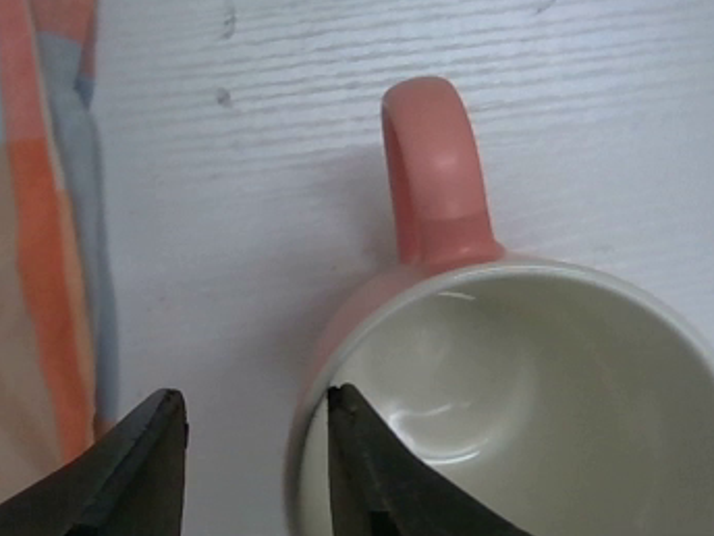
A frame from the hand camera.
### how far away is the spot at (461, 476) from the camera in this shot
8.2 in

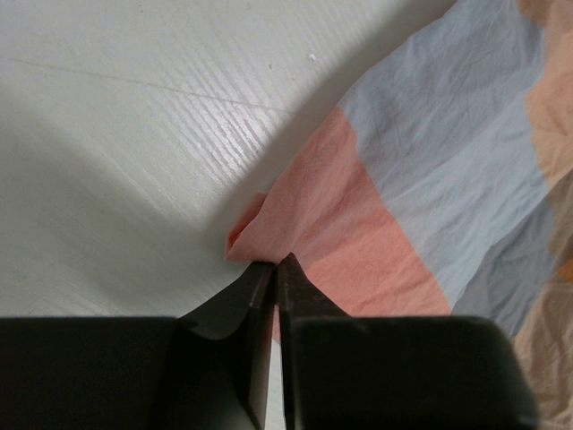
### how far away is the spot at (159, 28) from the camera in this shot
4.4 in

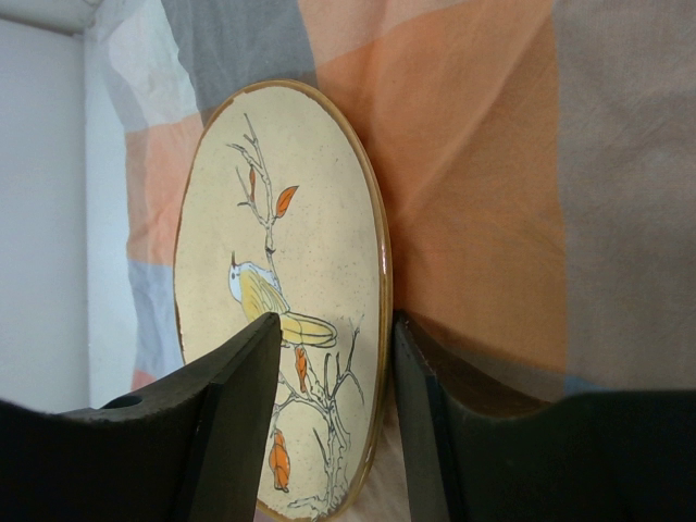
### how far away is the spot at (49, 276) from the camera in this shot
24.5 in

